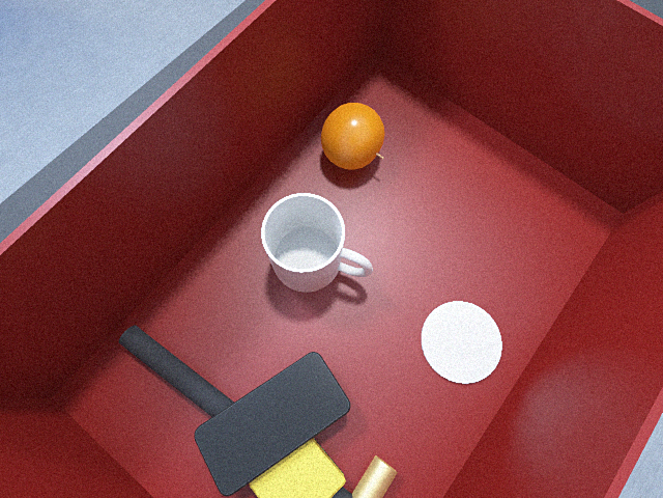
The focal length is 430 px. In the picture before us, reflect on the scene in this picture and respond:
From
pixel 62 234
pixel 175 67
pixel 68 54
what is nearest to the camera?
pixel 62 234

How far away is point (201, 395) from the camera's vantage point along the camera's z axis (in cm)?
44.2

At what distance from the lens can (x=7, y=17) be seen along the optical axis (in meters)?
1.479

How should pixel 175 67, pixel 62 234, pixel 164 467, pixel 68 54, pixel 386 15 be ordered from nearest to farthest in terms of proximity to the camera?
1. pixel 62 234
2. pixel 164 467
3. pixel 386 15
4. pixel 175 67
5. pixel 68 54

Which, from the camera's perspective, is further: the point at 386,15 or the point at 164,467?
the point at 386,15

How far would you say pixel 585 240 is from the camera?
0.528 metres

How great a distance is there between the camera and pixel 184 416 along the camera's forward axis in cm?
46.0

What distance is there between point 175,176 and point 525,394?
1.322ft

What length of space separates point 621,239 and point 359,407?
35.1 centimetres

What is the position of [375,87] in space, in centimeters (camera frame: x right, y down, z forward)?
(6.0, -22.1, 58.7)

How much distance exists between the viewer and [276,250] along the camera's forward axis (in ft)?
1.680

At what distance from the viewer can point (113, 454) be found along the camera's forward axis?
447 mm

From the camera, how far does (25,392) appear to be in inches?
16.30

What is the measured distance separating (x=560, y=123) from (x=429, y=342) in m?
0.294

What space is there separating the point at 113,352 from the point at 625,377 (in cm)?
48.5

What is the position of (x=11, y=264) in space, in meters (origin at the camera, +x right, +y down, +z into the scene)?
(-0.222, 0.010, 0.298)

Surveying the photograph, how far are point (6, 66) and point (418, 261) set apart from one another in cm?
160.8

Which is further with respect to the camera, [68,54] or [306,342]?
[68,54]

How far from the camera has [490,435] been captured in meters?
0.442

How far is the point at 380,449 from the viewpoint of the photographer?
1.489 ft

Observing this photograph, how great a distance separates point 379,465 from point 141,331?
0.943 feet

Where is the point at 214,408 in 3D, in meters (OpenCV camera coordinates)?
(-0.119, 0.163, 0.439)
